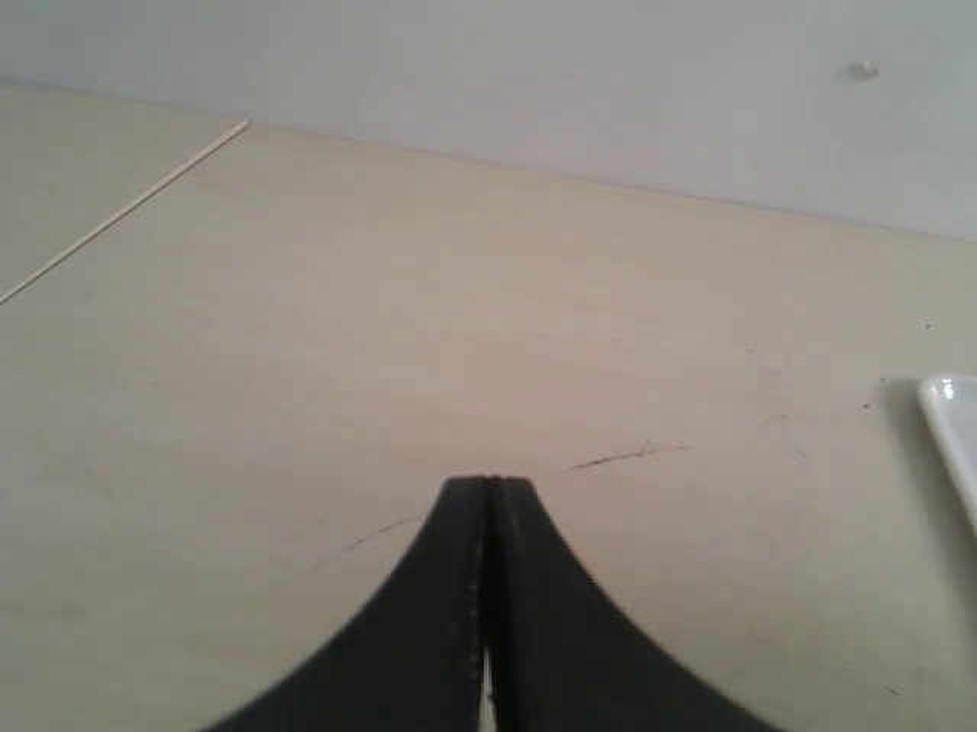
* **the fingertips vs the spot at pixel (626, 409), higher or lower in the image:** lower
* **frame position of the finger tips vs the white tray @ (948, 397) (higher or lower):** lower
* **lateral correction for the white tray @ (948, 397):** right
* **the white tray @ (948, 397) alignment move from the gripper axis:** right by 0.27 m / down by 0.12 m
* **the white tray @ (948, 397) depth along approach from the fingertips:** 0.30 m
